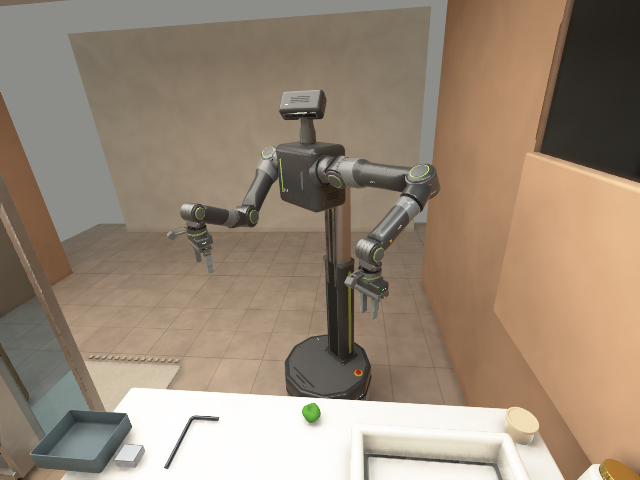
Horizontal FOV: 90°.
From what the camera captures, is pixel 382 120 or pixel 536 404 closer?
pixel 536 404

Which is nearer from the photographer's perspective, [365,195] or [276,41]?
[276,41]

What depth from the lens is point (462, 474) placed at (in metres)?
0.75

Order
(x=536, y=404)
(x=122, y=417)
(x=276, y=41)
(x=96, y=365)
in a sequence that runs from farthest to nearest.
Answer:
(x=276, y=41), (x=96, y=365), (x=536, y=404), (x=122, y=417)

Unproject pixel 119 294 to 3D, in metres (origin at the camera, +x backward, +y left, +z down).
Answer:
(-3.233, 2.012, 0.547)

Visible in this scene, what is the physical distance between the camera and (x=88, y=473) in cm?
80.8

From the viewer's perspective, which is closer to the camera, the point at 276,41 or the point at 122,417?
the point at 122,417

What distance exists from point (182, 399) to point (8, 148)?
347.3cm

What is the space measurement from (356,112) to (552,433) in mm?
3549

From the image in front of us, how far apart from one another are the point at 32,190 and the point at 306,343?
324.5cm

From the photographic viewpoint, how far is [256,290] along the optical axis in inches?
125.68

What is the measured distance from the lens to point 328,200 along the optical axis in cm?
136.9

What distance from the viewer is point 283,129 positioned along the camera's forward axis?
4.03 metres

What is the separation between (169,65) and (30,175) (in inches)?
75.73

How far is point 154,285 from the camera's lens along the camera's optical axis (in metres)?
3.37

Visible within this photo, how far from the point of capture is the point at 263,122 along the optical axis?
4.02m

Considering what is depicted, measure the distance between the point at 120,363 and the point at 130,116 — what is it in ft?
10.65

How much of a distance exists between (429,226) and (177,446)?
2.55m

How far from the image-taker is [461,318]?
2.02 m

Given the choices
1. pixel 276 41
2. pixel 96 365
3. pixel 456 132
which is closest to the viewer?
pixel 456 132

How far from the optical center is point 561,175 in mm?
882

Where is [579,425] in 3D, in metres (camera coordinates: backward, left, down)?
(-0.809, -0.651, 0.466)

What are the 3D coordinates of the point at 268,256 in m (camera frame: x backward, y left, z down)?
(-3.880, 0.620, 0.199)
